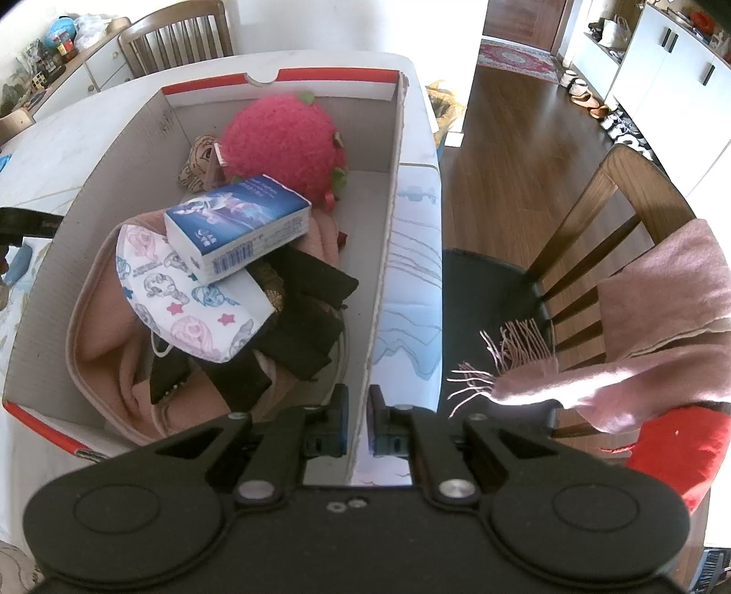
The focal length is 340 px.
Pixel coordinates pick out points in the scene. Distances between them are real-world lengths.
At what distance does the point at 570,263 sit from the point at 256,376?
1.243 metres

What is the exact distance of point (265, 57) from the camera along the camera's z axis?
41.2cm

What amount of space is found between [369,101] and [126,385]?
27.4cm

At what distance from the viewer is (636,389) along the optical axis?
0.966 ft

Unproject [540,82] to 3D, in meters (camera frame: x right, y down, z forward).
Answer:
(1.237, -1.583, 1.683)

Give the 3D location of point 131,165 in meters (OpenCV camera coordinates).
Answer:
(-0.185, -0.120, 0.211)

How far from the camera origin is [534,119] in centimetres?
147.9

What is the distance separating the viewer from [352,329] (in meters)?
0.242

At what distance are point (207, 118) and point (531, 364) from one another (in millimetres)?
565

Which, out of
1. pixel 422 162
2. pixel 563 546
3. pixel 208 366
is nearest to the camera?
pixel 563 546

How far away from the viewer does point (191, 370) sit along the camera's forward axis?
0.164m

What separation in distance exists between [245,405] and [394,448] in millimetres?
87

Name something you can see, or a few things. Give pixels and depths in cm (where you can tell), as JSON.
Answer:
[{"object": "patterned face mask", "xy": [192, 302], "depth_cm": 15.8}, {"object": "pink plush strawberry", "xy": [283, 137], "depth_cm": 20.1}, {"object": "red cardboard box", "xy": [395, 151]}, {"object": "pink scarf", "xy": [640, 329], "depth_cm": 31.8}, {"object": "blue tissue pack", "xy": [238, 224], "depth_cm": 16.9}]

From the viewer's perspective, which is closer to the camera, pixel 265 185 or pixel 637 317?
pixel 265 185

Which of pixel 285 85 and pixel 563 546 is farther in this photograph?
pixel 285 85

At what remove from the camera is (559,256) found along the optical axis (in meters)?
0.542

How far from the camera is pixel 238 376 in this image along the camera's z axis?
158 mm

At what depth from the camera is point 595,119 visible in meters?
1.548
